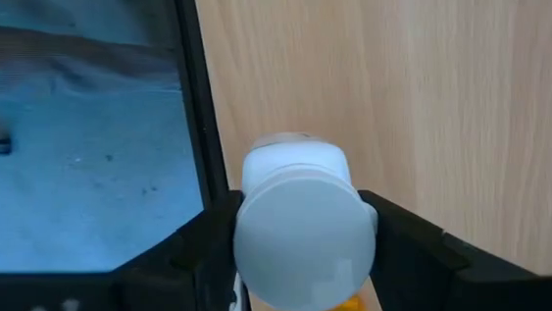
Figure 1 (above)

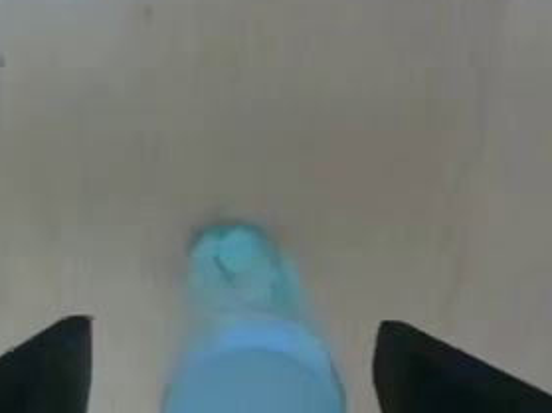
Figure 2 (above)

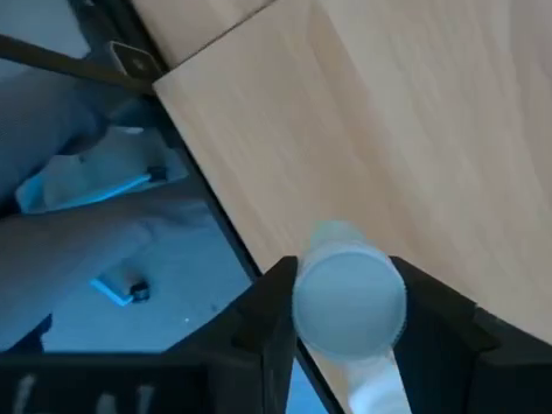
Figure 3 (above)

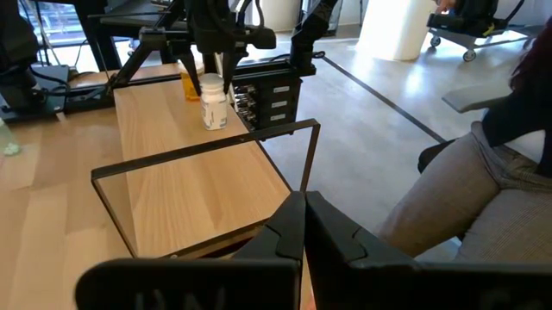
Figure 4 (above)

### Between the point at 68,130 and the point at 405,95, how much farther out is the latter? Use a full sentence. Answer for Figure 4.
The point at 405,95 is farther from the camera than the point at 68,130 by 2088 mm.

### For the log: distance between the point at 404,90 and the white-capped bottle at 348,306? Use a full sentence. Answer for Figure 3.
The distance separating the point at 404,90 and the white-capped bottle at 348,306 is roughly 162 mm.

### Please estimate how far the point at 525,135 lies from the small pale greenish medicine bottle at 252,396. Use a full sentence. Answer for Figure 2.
The segment joining the point at 525,135 and the small pale greenish medicine bottle at 252,396 has a length of 92 mm.

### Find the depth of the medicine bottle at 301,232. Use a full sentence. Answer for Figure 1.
In camera coordinates, the medicine bottle at 301,232 has a depth of 84 mm.

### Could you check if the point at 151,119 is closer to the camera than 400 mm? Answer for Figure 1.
nope

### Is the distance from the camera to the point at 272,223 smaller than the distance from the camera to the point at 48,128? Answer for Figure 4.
yep

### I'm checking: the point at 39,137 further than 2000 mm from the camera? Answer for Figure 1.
nope

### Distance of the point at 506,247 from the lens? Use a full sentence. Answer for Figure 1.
The point at 506,247 appears at a camera distance of 199 mm.

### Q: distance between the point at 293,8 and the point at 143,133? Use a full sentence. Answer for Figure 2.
The distance separating the point at 293,8 and the point at 143,133 is roughly 40 mm.

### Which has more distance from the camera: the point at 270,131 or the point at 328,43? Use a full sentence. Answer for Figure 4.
Checking the point at 328,43 against the point at 270,131, the farther from the camera turns out to be the point at 328,43.

